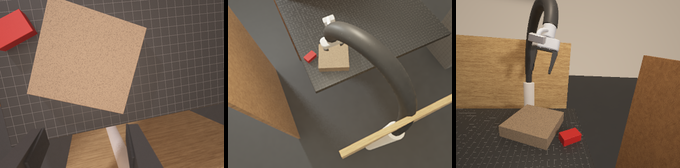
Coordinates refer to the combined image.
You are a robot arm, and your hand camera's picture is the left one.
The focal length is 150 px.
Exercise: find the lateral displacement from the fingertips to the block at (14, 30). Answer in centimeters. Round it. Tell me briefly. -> Probably 14 cm left.
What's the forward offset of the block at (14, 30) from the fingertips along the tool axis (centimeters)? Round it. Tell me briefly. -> Looks like 20 cm.
